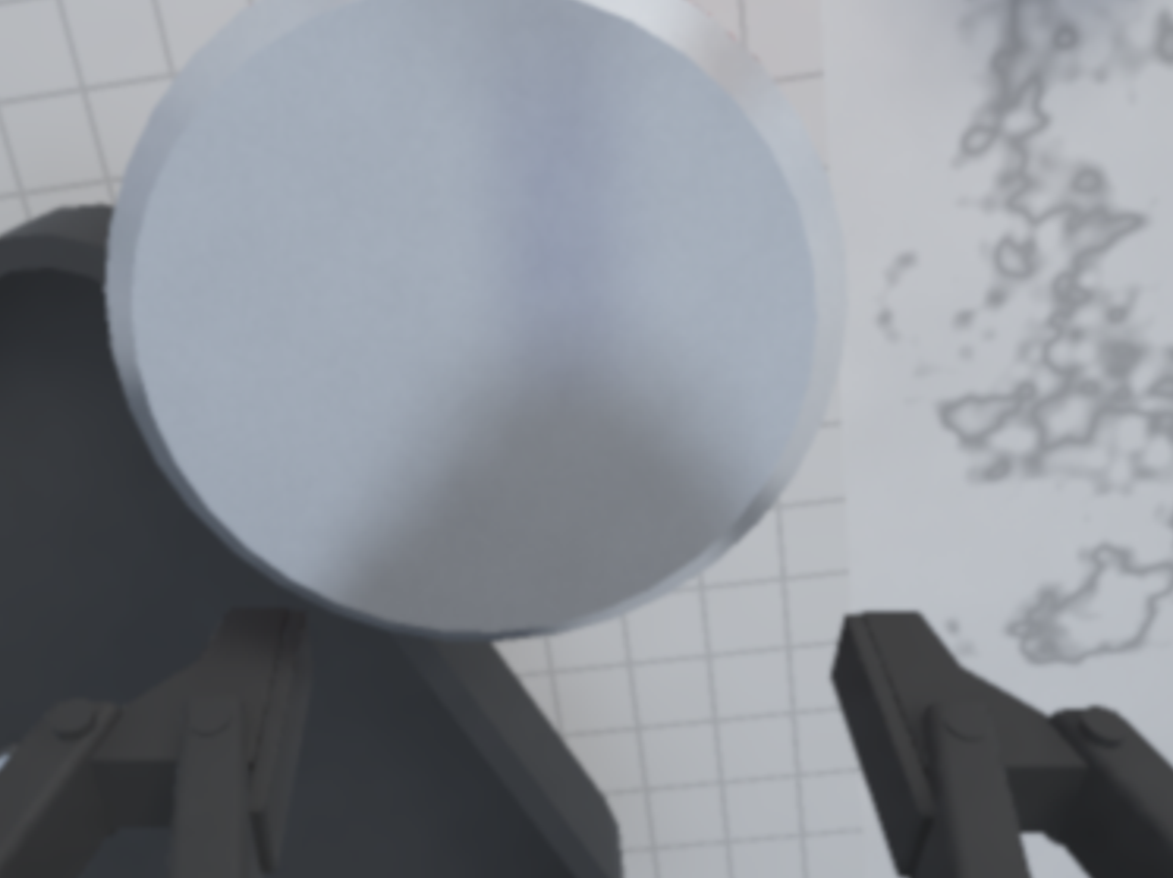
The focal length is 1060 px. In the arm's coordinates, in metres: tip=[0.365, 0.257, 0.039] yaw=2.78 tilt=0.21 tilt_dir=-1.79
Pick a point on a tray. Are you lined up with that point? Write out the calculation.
Tray: pixel (26, 590)
Spot straight below the gripper: (556, 381)
Error right in the image ≈ -0.119 m
Error up in the image ≈ -0.051 m
Image right, in the arm's axes = (cos(yaw), sin(yaw)) = (cos(2.78), sin(2.78)) = (-0.935, 0.354)
Image up, in the arm's axes = (-sin(yaw), cos(yaw)) = (-0.354, -0.935)
Move = error right * image right + error up * image up = -0.119 * (-0.935, 0.354) + (-0.051) * (-0.354, -0.935) = (0.129, 0.006) m
Target = tip + move = (0.365, 0.257) + (0.129, 0.006) = (0.494, 0.263) m
Length of the move = sqrt(0.129^2 + 0.006^2) = 0.129 m
Lined up (within 0.02 m)? 0.129 >= 0.02, so no
